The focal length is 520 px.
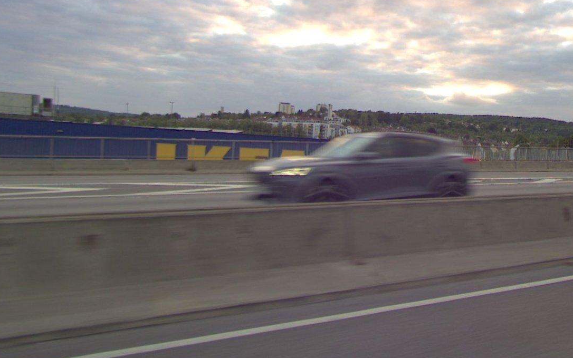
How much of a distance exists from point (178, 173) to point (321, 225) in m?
16.9

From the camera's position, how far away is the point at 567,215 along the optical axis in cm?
746

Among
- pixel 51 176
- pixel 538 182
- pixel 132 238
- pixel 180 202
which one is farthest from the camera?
pixel 51 176

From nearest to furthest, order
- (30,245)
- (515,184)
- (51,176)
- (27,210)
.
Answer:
(30,245) < (515,184) < (27,210) < (51,176)

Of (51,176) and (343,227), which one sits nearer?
(343,227)

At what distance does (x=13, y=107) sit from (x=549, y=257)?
2582 inches

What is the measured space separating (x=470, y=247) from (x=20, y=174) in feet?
61.0

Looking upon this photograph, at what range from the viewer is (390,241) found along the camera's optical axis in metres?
6.28

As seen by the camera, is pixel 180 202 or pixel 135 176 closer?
pixel 180 202

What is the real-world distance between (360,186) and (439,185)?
161 centimetres

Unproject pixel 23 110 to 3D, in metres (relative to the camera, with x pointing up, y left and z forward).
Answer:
(7.41, 28.45, 62.96)

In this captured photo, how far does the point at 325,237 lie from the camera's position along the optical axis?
19.5 ft

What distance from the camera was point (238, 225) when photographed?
561 centimetres

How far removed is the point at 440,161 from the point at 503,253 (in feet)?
10.8

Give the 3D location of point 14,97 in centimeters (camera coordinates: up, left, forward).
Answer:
(866, 2915, 6252)

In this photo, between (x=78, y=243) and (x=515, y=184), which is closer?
(x=78, y=243)

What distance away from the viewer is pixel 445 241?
651 centimetres

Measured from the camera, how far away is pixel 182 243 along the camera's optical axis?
537 cm

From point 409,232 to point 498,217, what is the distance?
5.06 ft

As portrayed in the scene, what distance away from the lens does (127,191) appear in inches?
601

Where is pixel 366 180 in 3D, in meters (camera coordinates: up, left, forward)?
(-0.03, -1.43, 9.06)

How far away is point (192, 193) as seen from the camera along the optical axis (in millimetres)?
14637

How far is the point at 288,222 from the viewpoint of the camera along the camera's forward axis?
5.77 metres
